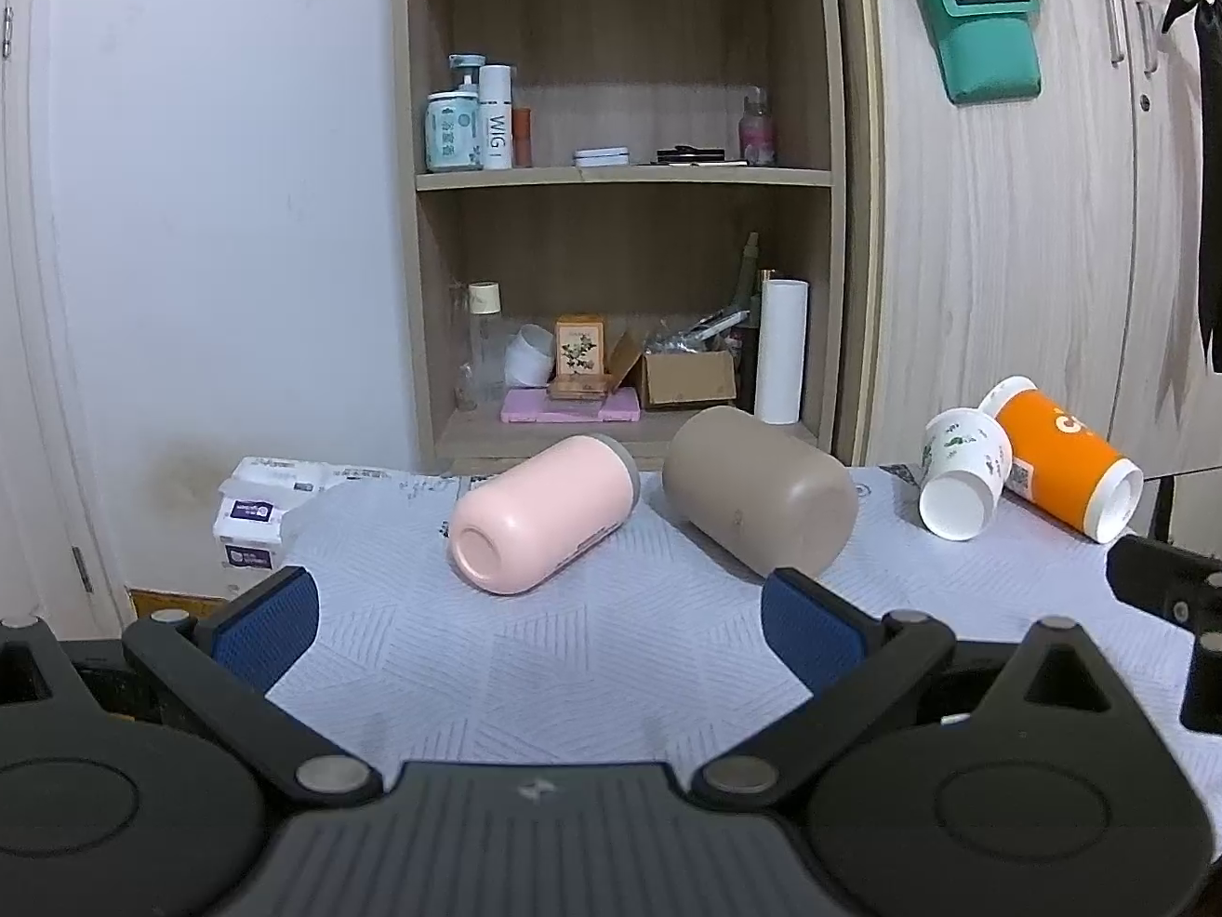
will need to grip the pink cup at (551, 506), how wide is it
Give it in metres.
0.058

